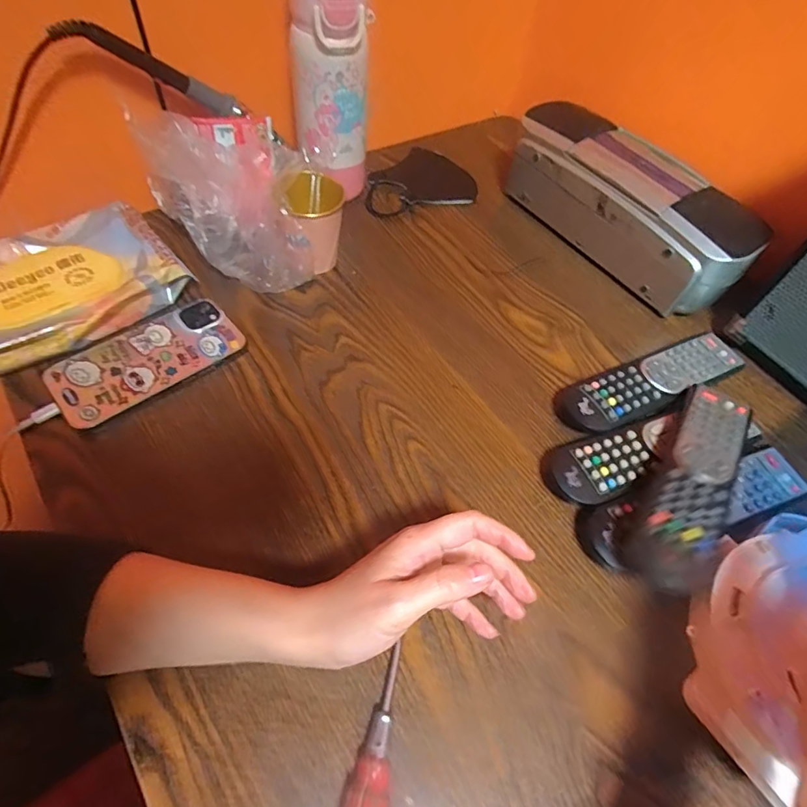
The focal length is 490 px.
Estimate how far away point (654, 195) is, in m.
0.478
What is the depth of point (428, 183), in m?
0.599
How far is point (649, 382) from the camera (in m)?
0.424
